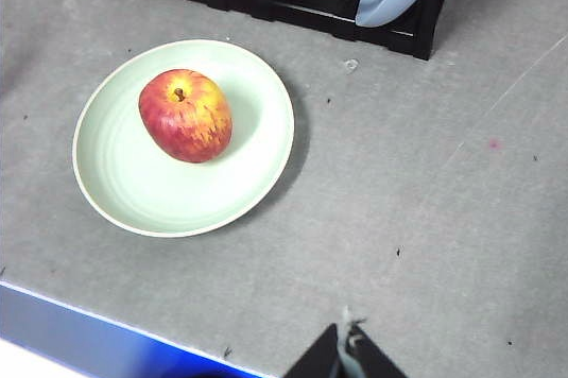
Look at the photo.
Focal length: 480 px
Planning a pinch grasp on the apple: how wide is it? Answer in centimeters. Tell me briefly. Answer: Maybe 7 cm.
